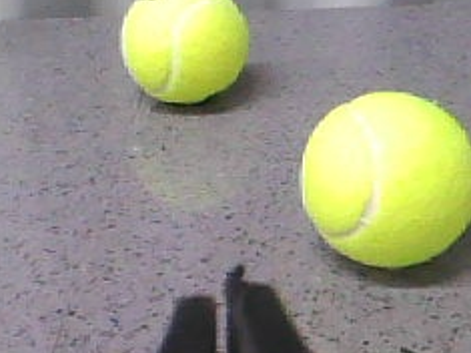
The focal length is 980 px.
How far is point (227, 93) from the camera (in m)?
0.541
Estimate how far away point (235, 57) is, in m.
0.515
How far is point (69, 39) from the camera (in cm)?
63.8
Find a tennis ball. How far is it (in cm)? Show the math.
Position in the image: (387, 161)
Edges: (390, 93), (390, 267)
Size in pixels = 267 - 93 = 174 px
Real size ≈ 6.4 cm
Depth = focal length × real size / size in pixels = 980 × 6.4 / 174 = 36.0 cm
